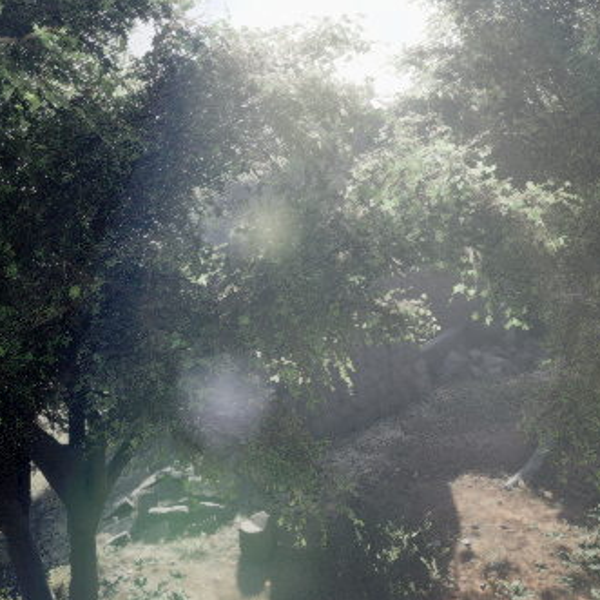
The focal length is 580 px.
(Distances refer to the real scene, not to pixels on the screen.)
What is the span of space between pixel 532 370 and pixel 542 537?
9.13m

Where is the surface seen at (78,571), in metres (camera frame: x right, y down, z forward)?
(-2.26, 2.75, 5.68)

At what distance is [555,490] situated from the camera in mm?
9491

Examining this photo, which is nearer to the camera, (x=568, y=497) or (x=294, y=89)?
(x=294, y=89)

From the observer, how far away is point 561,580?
749 centimetres

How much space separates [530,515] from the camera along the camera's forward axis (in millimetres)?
8811

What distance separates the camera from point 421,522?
357 inches

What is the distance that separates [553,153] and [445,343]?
35.3 ft

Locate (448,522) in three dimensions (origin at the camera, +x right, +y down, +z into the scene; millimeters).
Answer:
(2155, 3310, 8844)

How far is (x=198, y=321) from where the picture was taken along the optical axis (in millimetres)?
4270

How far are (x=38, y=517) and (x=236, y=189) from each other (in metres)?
17.5

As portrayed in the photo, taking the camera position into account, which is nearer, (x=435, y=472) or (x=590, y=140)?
(x=590, y=140)

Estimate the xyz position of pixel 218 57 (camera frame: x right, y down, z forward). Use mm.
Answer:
(-552, -1596, 3778)

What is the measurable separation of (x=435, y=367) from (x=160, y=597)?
11908mm

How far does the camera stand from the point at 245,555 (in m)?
8.93

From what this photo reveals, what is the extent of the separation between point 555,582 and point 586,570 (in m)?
0.49

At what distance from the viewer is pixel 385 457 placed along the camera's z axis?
11078 millimetres

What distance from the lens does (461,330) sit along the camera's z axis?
19.3 metres

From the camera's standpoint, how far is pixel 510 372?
689 inches

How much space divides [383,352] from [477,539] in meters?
6.25

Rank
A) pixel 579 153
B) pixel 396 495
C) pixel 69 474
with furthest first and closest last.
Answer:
pixel 396 495
pixel 579 153
pixel 69 474

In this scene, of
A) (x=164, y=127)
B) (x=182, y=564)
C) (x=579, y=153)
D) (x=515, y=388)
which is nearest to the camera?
(x=164, y=127)
